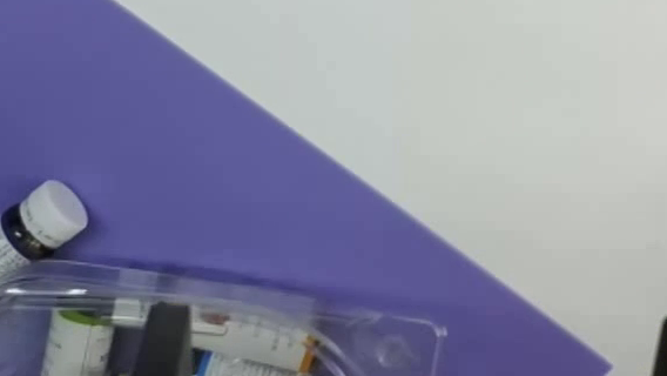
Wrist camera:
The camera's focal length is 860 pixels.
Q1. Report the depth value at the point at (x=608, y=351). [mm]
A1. approx. 332 millimeters

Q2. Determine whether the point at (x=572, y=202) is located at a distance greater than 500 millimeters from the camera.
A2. no

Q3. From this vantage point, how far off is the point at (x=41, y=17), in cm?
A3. approx. 30.4 centimeters

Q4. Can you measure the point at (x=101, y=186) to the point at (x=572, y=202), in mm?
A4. approx. 173 millimeters

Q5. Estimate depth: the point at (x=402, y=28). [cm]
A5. approx. 30.3 centimeters

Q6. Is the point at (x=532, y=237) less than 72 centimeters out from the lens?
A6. yes

